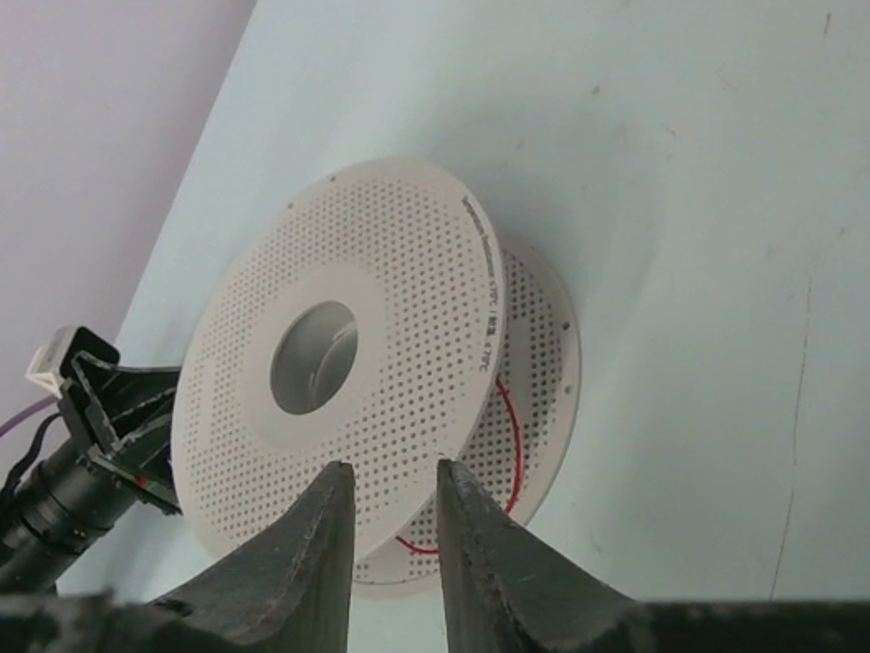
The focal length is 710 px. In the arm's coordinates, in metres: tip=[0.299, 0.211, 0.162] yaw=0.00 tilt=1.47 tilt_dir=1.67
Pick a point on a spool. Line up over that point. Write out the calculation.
Spool: at (384, 341)
Spot straight below the gripper: (703, 600)
Error right in the picture ≈ -0.080 m
Error up in the picture ≈ 0.110 m
Picture right, in the arm's axes = (cos(yaw), sin(yaw)) = (cos(0.00), sin(0.00)) = (1.000, 0.000)
Picture up, in the arm's axes = (-sin(yaw), cos(yaw)) = (0.000, 1.000)
Move = error right · picture right + error up · picture up = -0.080 · (1.000, 0.000) + 0.110 · (0.000, 1.000) = (-0.080, 0.110) m
New position = tip + move = (0.299, 0.211) + (-0.080, 0.110) = (0.219, 0.321) m
Distance to move = √((-0.080)² + 0.110²) = 0.136 m
Lined up before moving (within 0.02 m)? 0.136 ≥ 0.02, so no
